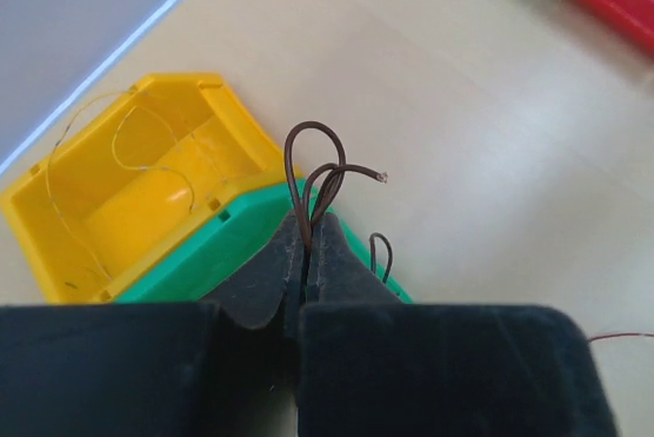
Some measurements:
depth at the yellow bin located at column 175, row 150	39.0 cm
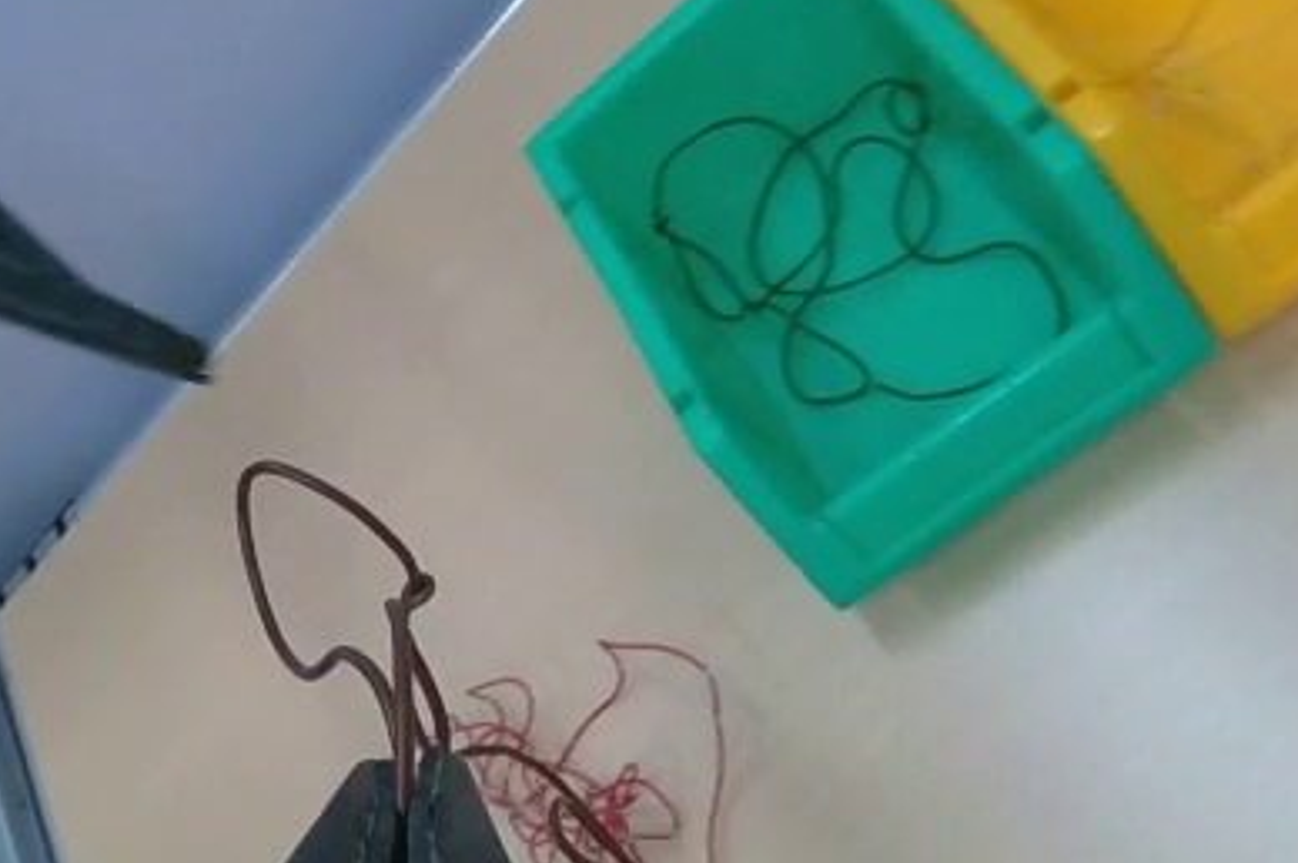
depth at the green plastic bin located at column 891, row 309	42.1 cm
